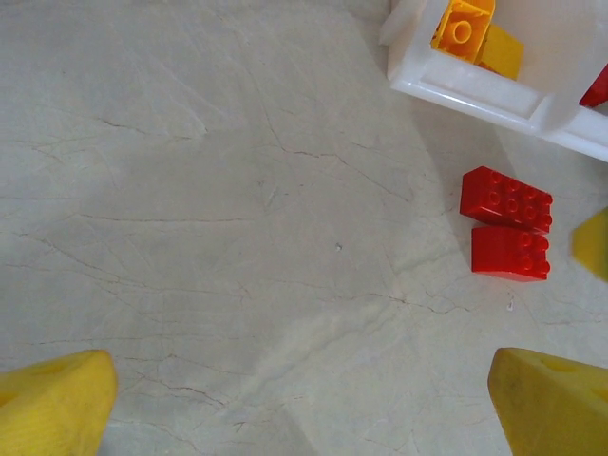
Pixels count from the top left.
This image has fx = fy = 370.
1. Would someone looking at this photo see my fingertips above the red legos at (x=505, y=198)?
no
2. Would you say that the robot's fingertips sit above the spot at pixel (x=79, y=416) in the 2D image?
yes
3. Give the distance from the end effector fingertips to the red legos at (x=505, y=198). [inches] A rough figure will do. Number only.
9
